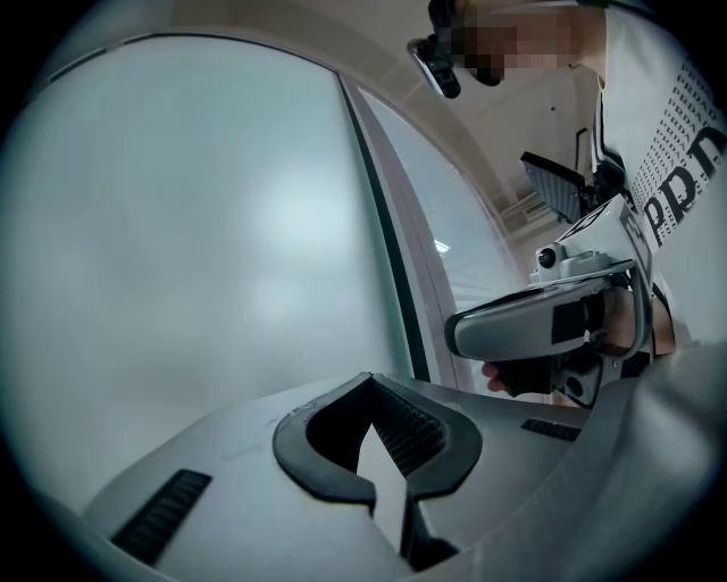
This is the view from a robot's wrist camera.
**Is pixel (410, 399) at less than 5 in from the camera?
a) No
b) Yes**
b

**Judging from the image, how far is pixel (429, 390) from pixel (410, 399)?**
0.5 in

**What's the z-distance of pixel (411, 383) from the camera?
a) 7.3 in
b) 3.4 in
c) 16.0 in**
b

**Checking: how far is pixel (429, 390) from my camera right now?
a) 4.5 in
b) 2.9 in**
b

